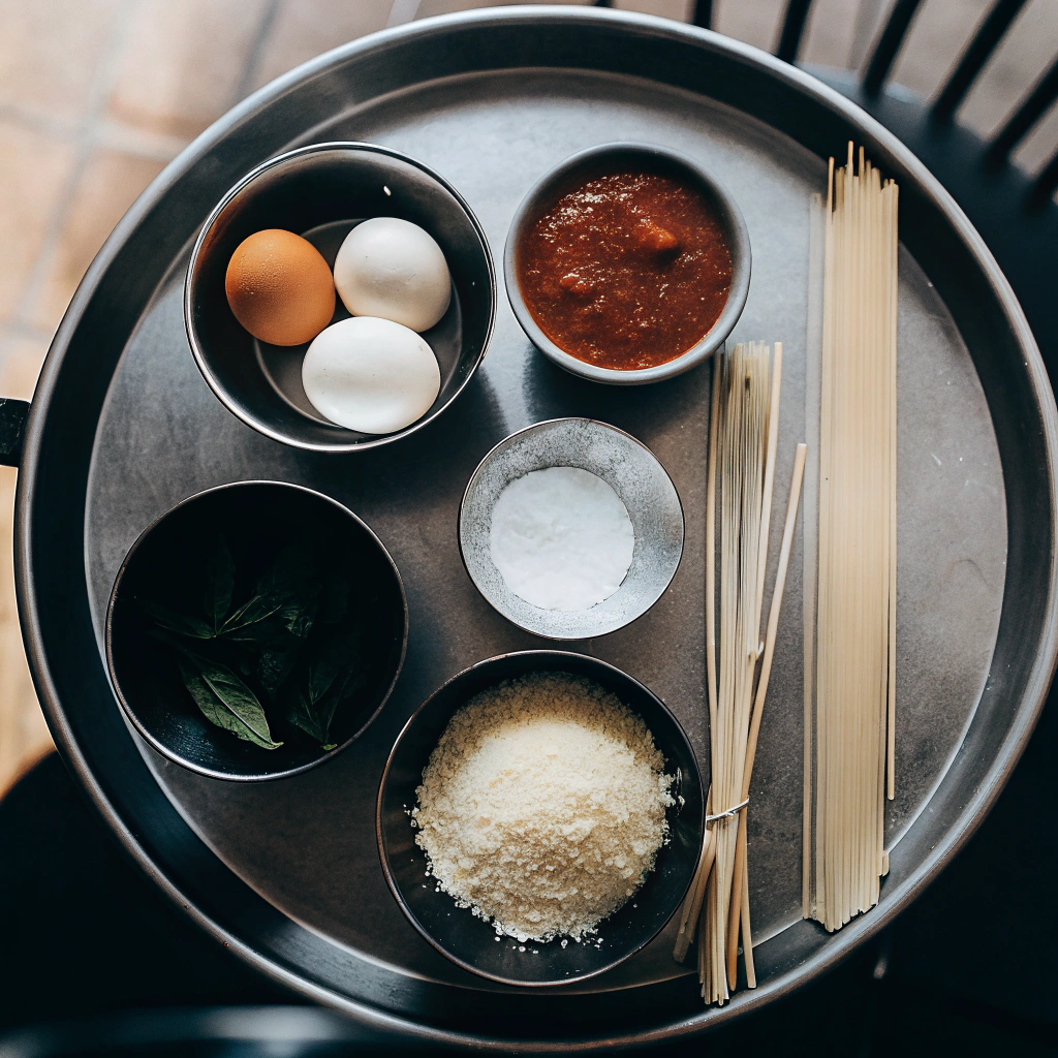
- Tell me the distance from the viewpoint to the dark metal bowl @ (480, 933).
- Approx. 45.9 centimeters.
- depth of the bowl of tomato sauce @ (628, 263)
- Approx. 46.2 centimeters.
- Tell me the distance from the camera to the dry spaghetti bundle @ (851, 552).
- Approx. 47.9 centimeters.
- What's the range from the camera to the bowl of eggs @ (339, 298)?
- Approx. 47.5 centimeters.
